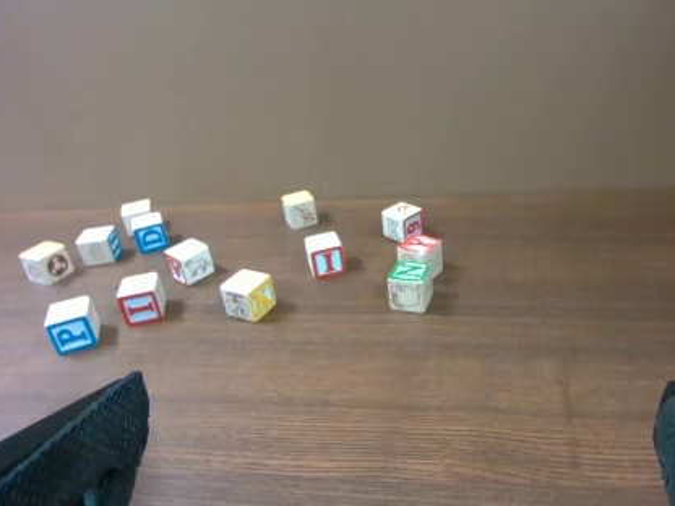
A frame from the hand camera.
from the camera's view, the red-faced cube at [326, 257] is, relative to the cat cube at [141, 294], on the right.
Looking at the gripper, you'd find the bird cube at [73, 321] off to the left in this shot.
